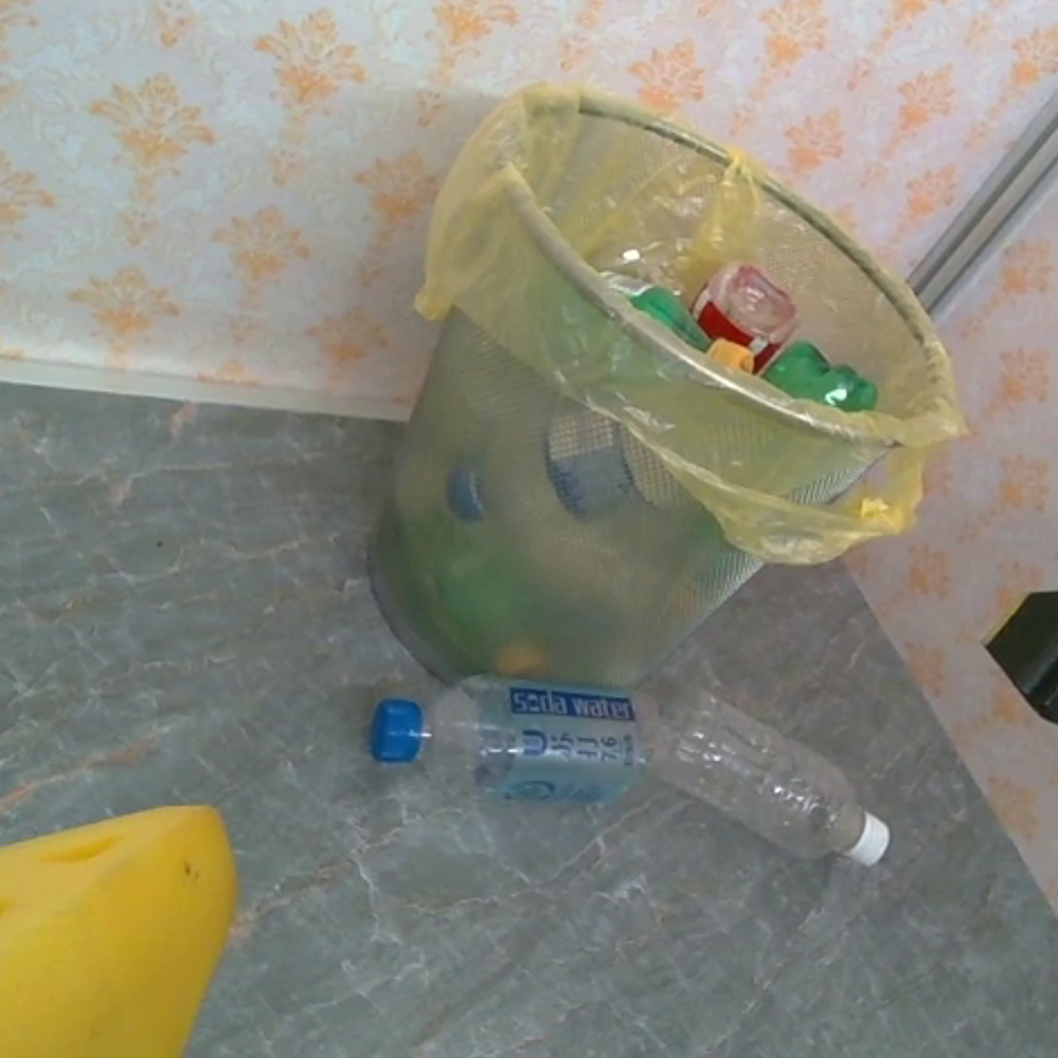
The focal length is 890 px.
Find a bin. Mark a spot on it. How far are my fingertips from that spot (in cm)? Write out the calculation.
Where the fingertips would meet: at (659, 847), depth ≈ 9.4 cm
Bin: at (597, 482), depth ≈ 40.7 cm
Ahead = object depth − fingertip depth = 40.7 − 9.4 = 31.3 cm
Right of the fingertips ≈ -2.5 cm
Down from the fingertips ≈ -5.2 cm
Total distance = √(ahead² + right² + down²) = √(31.3² + (-2.5)² + (-5.2)²) = 31.8 cm
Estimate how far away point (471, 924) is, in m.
0.443
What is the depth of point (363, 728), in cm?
48.6
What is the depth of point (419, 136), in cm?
55.0
